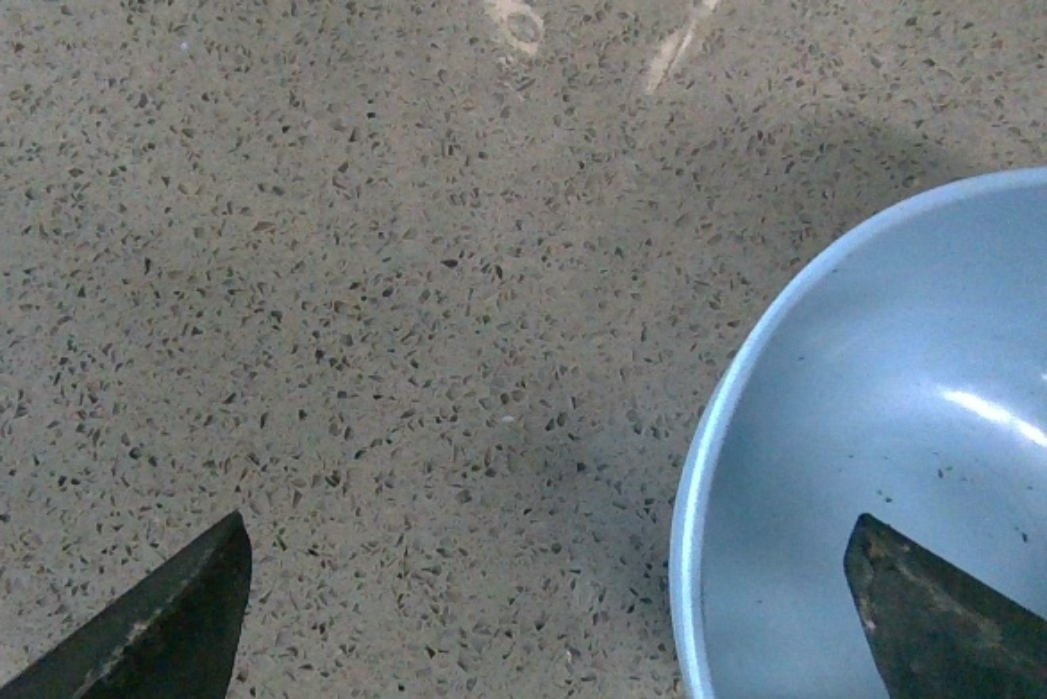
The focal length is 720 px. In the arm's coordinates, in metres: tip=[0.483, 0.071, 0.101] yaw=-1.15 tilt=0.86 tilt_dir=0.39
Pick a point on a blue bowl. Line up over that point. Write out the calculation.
Blue bowl: at (881, 395)
Going straight down, the gripper lands at: (503, 573)
Offset right in the picture ≈ 0.087 m
Offset up in the picture ≈ 0.041 m
Picture right, in the arm's axes = (cos(yaw), sin(yaw)) = (cos(-1.15), sin(-1.15)) = (0.408, -0.913)
Picture up, in the arm's axes = (-sin(yaw), cos(yaw)) = (0.913, 0.408)
Move = offset right × picture right + offset up × picture up = 0.087 × (0.408, -0.913) + 0.041 × (0.913, 0.408) = (0.073, -0.063) m
Target = tip + move = (0.483, 0.071) + (0.073, -0.063) = (0.556, 0.008) m
Distance to move = √(0.073² + (-0.063)²) = 0.096 m
Lined up to begin with (within 0.02 m)? 0.096 ≥ 0.02, so no
